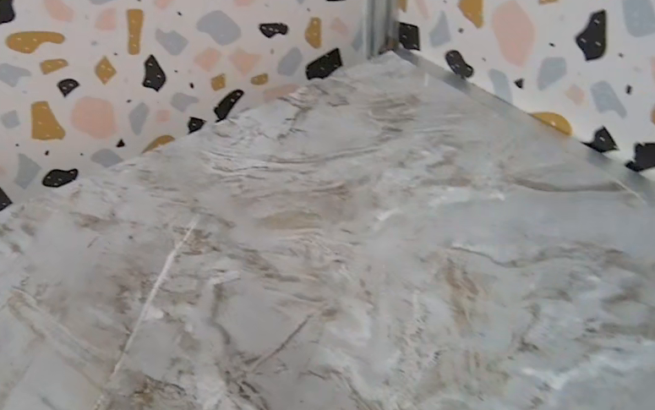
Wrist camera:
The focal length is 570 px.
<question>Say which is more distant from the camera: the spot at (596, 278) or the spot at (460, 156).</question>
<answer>the spot at (460, 156)</answer>
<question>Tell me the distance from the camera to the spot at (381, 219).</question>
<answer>approximately 57.2 cm</answer>
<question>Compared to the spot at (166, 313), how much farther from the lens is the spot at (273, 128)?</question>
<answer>approximately 22.9 cm</answer>
